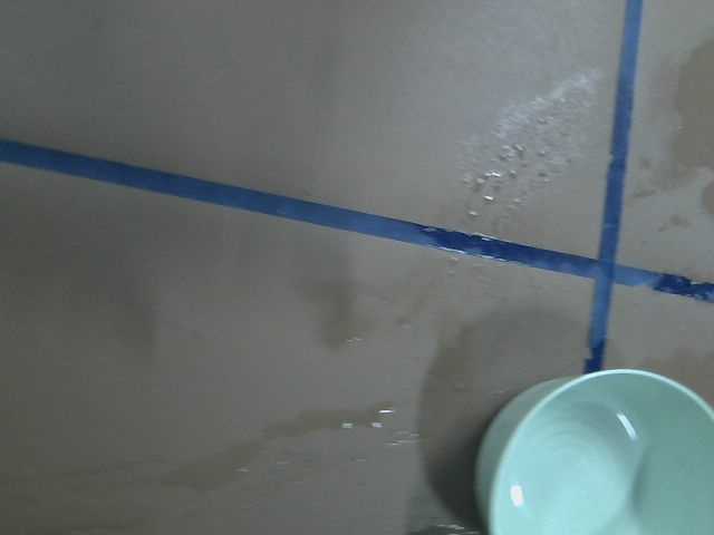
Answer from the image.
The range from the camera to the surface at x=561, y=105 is 27 centimetres.
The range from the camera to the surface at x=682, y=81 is 28 centimetres.
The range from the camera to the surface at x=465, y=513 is 25 centimetres.
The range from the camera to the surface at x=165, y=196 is 24 centimetres.
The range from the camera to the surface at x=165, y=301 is 23 centimetres.
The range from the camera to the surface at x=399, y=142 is 25 centimetres.
